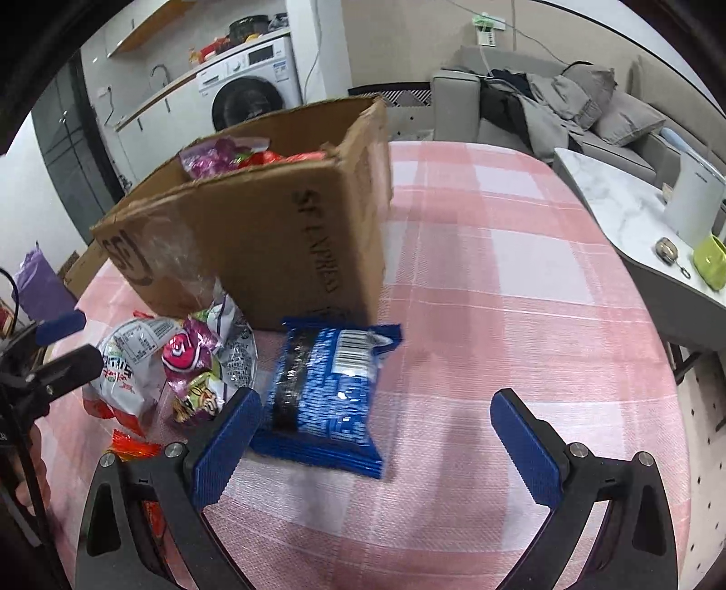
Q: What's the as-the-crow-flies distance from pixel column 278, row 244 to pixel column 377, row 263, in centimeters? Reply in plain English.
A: I get 7.3 centimetres.
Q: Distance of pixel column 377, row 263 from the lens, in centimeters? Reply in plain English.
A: It's 17.7 centimetres away.
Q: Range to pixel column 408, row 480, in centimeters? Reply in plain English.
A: That's 12.3 centimetres.
